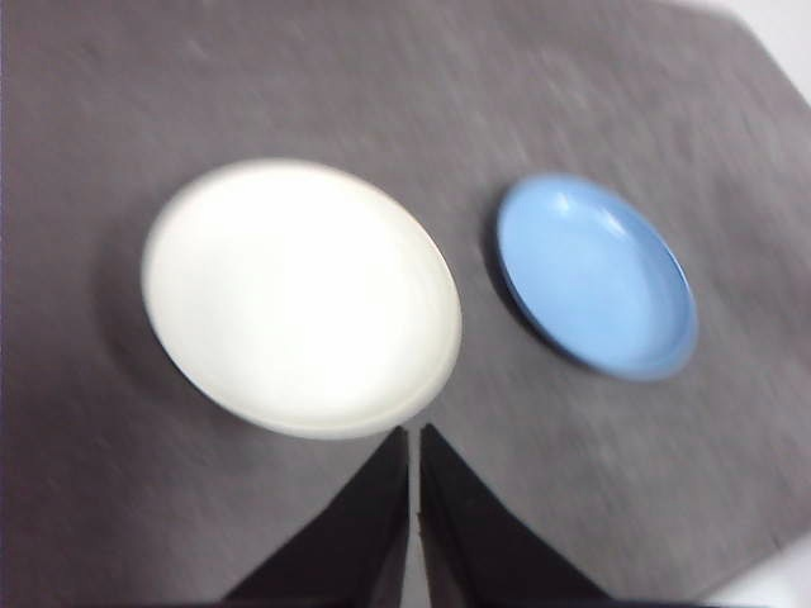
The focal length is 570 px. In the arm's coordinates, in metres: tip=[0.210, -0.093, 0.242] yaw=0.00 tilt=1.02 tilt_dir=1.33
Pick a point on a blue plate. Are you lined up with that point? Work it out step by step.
Blue plate: pixel (596, 278)
Going straight down, the gripper lands at: (258, 603)
Offset right in the picture ≈ 0.259 m
Offset up in the picture ≈ 0.274 m
Picture right, in the arm's axes = (cos(yaw), sin(yaw)) = (cos(0.00), sin(0.00)) = (1.000, 0.000)
Picture up, in the arm's axes = (-sin(yaw), cos(yaw)) = (0.000, 1.000)
Move = offset right * picture right + offset up * picture up = 0.259 * (1.000, 0.000) + 0.274 * (0.000, 1.000) = (0.259, 0.274) m
Goal = tip + move = (0.210, -0.093) + (0.259, 0.274) = (0.469, 0.181) m
Distance to move = sqrt(0.259^2 + 0.274^2) = 0.377 m
Lined up (within 0.02 m)? 0.377 >= 0.02, so no
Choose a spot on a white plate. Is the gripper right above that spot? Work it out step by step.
White plate: pixel (299, 297)
Going straight down, the gripper lands at: (258, 603)
Offset right in the picture ≈ -0.003 m
Offset up in the picture ≈ 0.185 m
Picture right, in the arm's axes = (cos(yaw), sin(yaw)) = (cos(0.00), sin(0.00)) = (1.000, 0.000)
Picture up, in the arm's axes = (-sin(yaw), cos(yaw)) = (0.000, 1.000)
Move = offset right * picture right + offset up * picture up = -0.003 * (1.000, 0.000) + 0.185 * (0.000, 1.000) = (-0.003, 0.185) m
Goal = tip + move = (0.210, -0.093) + (-0.003, 0.185) = (0.207, 0.092) m
Distance to move = sqrt((-0.003)^2 + 0.185^2) = 0.185 m
Lined up (within 0.02 m)? 0.185 >= 0.02, so no
